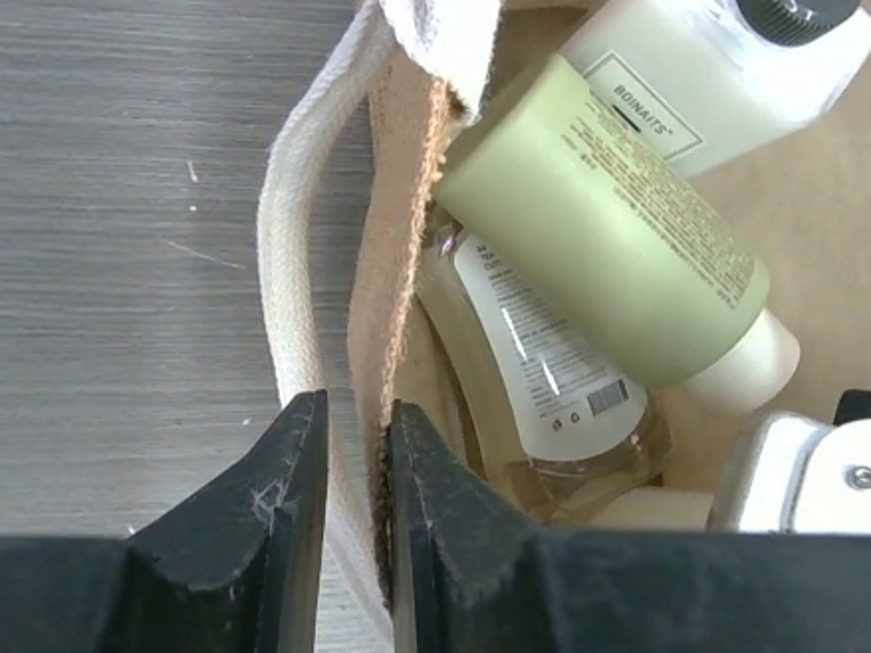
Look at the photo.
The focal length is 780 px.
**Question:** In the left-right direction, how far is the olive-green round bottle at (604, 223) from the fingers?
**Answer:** 8.5 cm to the right.

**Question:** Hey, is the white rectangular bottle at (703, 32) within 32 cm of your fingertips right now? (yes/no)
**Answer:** Yes.

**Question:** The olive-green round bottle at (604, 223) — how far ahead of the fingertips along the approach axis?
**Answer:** 11.8 cm.

